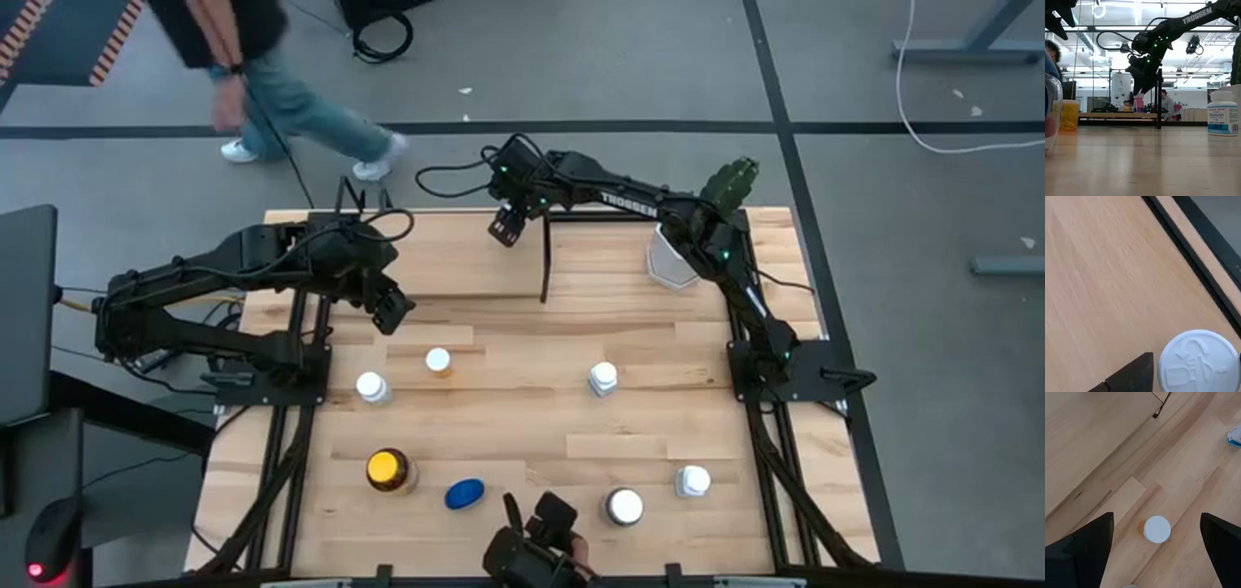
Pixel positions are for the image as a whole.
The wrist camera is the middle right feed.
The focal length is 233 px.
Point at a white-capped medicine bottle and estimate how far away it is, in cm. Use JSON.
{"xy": [1199, 372], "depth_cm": 9.9}
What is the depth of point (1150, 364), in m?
0.094
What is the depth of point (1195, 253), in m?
0.224
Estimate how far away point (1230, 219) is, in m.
1.222
